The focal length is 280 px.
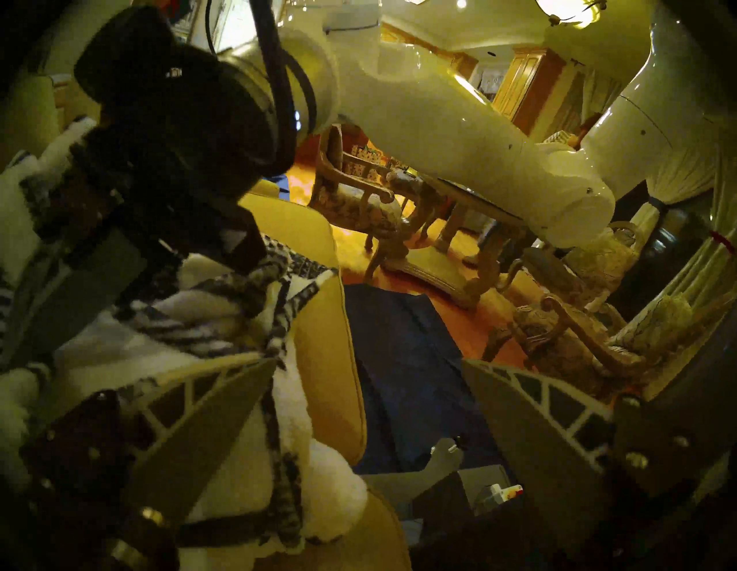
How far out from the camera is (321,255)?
1.797ft

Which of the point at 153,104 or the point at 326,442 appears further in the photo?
the point at 326,442

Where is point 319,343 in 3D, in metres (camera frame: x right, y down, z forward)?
(-0.063, 0.077, 0.370)

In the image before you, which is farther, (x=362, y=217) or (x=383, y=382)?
(x=362, y=217)

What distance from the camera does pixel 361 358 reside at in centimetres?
121.1

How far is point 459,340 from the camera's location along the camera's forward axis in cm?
164.2

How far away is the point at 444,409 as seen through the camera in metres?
1.14

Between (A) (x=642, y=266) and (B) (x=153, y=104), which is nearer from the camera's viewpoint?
(B) (x=153, y=104)

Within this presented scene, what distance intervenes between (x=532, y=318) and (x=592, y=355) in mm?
266

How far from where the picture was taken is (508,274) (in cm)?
245.1

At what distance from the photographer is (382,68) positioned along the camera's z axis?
8.22 inches

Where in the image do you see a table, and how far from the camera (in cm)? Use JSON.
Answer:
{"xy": [431, 266], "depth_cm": 204.5}

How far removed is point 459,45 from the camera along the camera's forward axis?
400.0 centimetres

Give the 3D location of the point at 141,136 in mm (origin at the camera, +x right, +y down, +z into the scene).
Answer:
(-93, -61, 96)

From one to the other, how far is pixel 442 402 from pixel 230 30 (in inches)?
214.90

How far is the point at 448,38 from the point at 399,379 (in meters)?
5.50

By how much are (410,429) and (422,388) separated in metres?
0.21

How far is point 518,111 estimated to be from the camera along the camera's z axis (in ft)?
10.17
